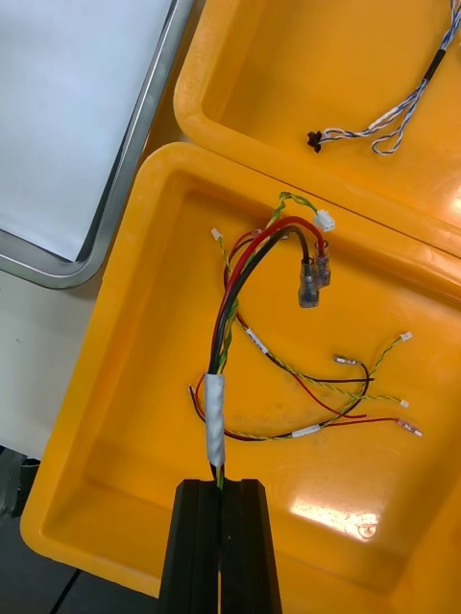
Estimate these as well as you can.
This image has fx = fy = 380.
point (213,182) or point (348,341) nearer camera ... point (213,182)
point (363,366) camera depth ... 11.8 inches
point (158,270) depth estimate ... 11.5 inches
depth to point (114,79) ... 10.4 inches
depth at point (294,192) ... 8.5 inches
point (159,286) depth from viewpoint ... 11.6 inches
